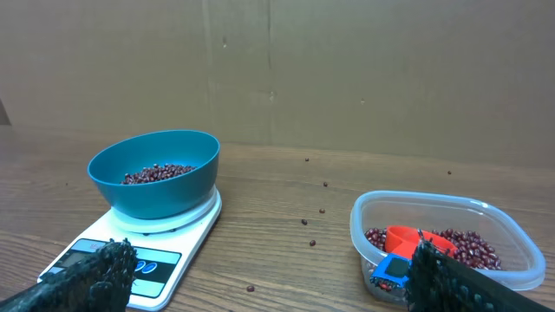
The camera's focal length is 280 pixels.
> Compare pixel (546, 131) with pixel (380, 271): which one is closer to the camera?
That's pixel (380, 271).
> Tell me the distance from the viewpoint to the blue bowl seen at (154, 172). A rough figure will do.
That's 17 inches.
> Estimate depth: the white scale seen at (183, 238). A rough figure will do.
13 inches from the camera.
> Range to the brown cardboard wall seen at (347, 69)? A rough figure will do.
22 inches or so.
